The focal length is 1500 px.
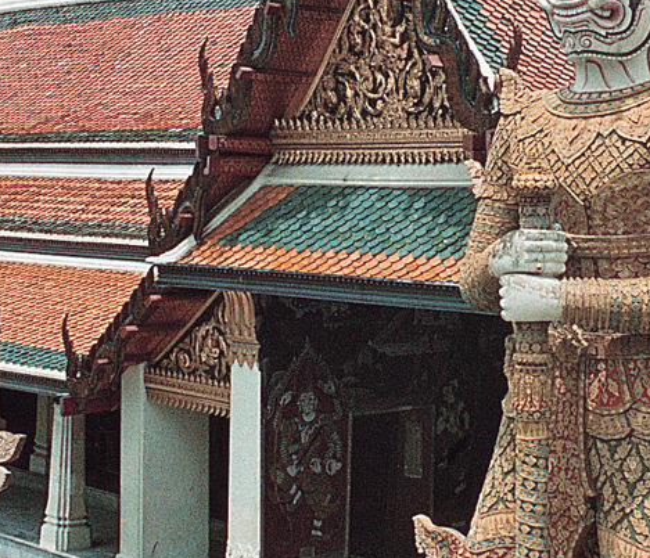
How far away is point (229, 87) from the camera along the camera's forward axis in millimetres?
10952

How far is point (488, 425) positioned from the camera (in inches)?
501

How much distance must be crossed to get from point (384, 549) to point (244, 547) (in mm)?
2083

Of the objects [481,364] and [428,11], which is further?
[481,364]

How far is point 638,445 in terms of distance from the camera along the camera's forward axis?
6.23 meters

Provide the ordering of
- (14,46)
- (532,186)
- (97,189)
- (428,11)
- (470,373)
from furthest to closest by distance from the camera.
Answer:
(14,46) > (97,189) > (470,373) > (428,11) > (532,186)

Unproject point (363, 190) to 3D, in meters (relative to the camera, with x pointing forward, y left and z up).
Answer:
(10.49, -0.27, 0.62)

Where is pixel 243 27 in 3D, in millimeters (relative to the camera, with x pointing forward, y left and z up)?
(15305, 842, 2588)

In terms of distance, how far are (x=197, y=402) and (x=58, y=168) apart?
5.10 metres

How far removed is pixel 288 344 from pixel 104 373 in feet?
5.68

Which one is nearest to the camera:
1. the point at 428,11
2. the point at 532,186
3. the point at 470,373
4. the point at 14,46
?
the point at 532,186

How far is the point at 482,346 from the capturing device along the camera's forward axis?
12421mm

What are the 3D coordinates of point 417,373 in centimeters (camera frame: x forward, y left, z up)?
(1195, -74, -75)

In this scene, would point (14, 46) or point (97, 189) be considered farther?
point (14, 46)

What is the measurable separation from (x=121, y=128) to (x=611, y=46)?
31.5 feet

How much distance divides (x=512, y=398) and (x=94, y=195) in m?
9.48

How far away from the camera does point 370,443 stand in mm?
13029

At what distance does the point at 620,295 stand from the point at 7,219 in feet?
35.8

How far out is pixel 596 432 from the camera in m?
6.30

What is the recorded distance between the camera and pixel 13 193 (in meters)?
16.4

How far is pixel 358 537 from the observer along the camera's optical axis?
43.7 ft

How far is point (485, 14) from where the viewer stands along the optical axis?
9458 millimetres
